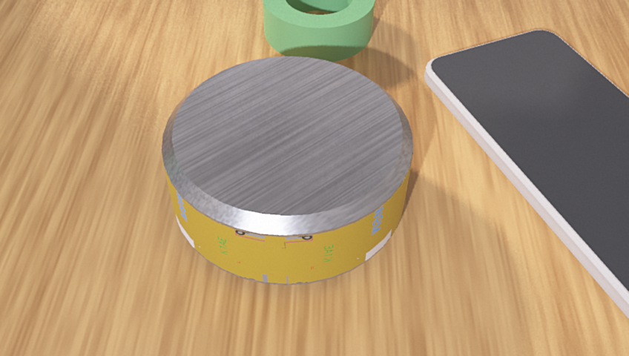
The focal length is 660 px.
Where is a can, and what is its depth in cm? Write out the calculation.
Location: (288, 169)
Opposite edges: (165, 170), (409, 170)
Apparent span = 409 - 165 = 244 px
True span ≈ 7.9 cm
Depth = focal length * true span / apparent span = 660 * 7.9 / 244 = 21.4 cm
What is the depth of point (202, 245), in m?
0.216
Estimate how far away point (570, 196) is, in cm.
23.7
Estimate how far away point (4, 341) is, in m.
0.204
